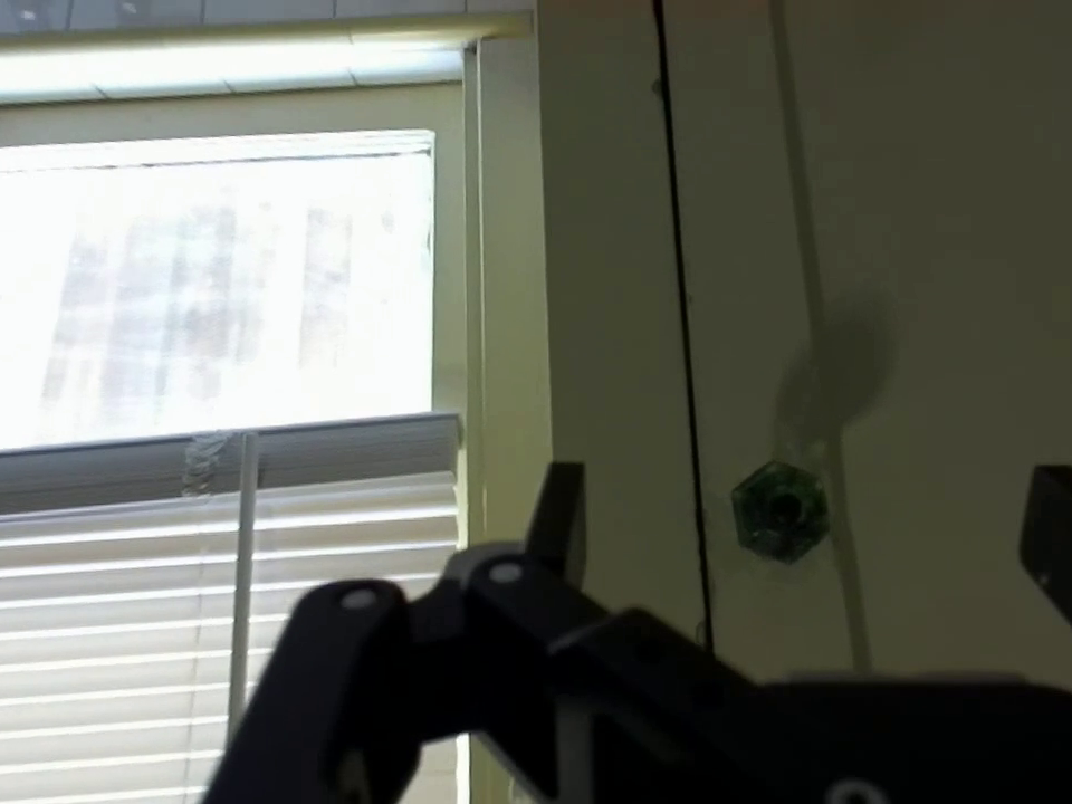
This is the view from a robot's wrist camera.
Ignore everything else; how wide is the knob, in meters? Digits only. 0.027
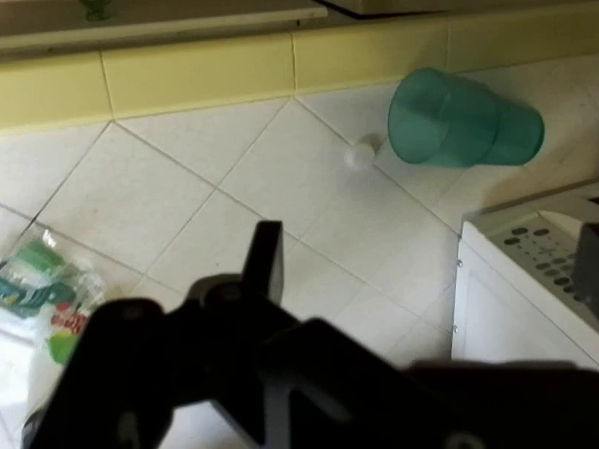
Ignore everything else; how wide is the cup, in meters? Digits only. 0.081
